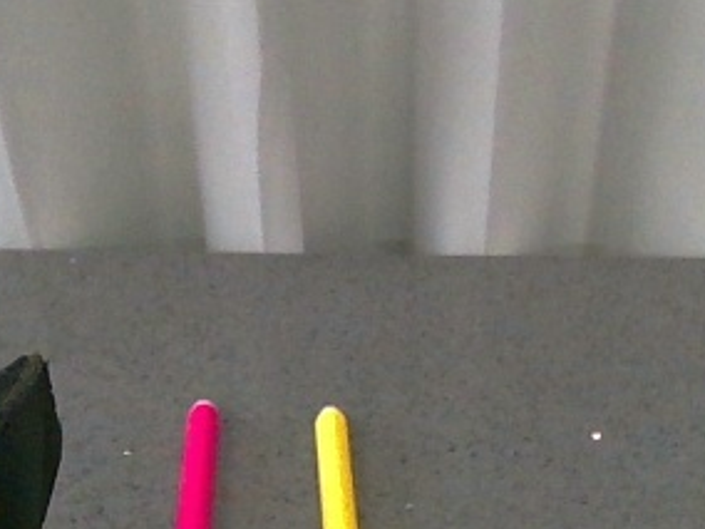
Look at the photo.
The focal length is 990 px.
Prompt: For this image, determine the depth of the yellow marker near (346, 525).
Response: 45.6 cm.

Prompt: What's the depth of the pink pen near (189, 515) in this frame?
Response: It's about 46.3 cm away.

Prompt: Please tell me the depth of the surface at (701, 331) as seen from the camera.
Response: It's 58.7 cm away.

